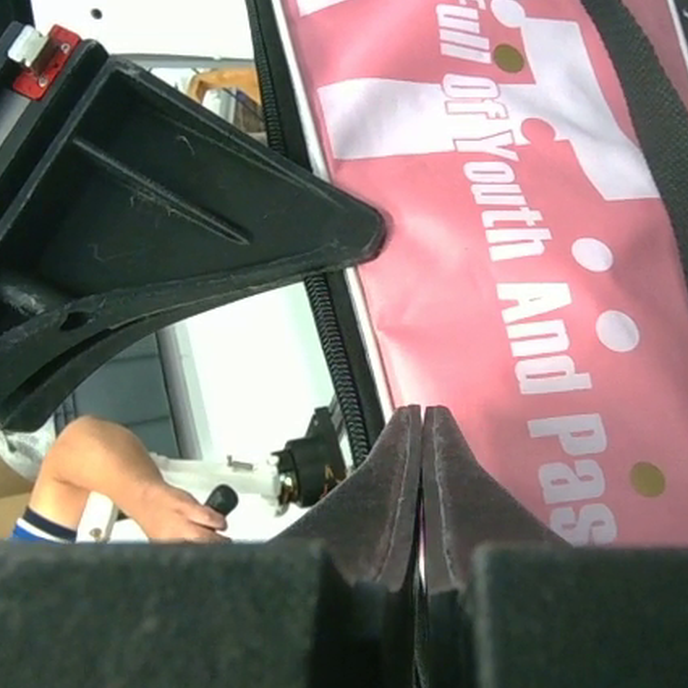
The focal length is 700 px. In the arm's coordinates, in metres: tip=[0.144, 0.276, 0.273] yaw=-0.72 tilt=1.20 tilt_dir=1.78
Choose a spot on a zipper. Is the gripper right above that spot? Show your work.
Zipper: at (327, 288)
Where the gripper would land: (658, 374)
Error right in the image ≈ -0.054 m
Error up in the image ≈ 0.018 m
Image right, in the arm's axes = (cos(yaw), sin(yaw)) = (cos(-0.72), sin(-0.72)) = (0.752, -0.659)
Image up, in the arm's axes = (-sin(yaw), cos(yaw)) = (0.659, 0.752)
Move = error right × image right + error up × image up = -0.054 × (0.752, -0.659) + 0.018 × (0.659, 0.752) = (-0.029, 0.049) m
Target = tip + move = (0.144, 0.276) + (-0.029, 0.049) = (0.115, 0.325) m
Length of the move = √((-0.029)² + 0.049²) = 0.057 m
Lined up (within 0.02 m)? 0.057 ≥ 0.02, so no
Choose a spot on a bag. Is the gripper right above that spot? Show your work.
Bag: at (479, 83)
Where the gripper would land: (658, 374)
Error right in the image ≈ -0.065 m
Error up in the image ≈ 0.073 m
Image right, in the arm's axes = (cos(yaw), sin(yaw)) = (cos(-0.72), sin(-0.72)) = (0.752, -0.659)
Image up, in the arm's axes = (-sin(yaw), cos(yaw)) = (0.659, 0.752)
Move = error right × image right + error up × image up = -0.065 × (0.752, -0.659) + 0.073 × (0.659, 0.752) = (-0.001, 0.098) m
Target = tip + move = (0.144, 0.276) + (-0.001, 0.098) = (0.143, 0.374) m
Length of the move = √((-0.001)² + 0.098²) = 0.098 m
Lined up (within 0.02 m)? 0.098 ≥ 0.02, so no
